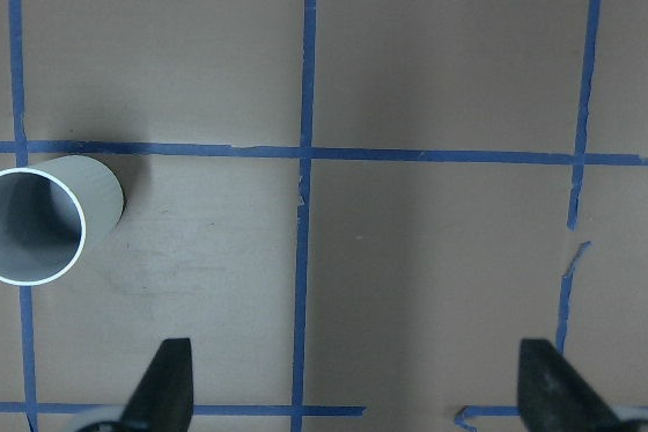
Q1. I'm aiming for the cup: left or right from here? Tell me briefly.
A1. left

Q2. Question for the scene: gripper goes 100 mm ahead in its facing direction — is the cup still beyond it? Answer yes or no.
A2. yes

